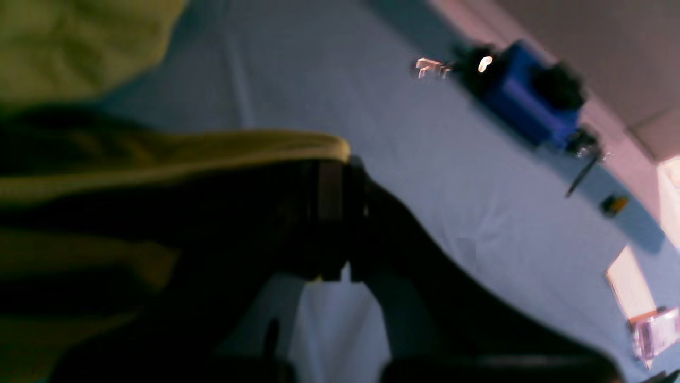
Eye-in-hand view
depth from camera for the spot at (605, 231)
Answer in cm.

37.6 cm

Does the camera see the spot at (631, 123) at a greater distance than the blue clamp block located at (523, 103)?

Yes

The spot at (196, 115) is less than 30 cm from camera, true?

Yes

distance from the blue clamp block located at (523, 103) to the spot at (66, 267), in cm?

43.4 cm

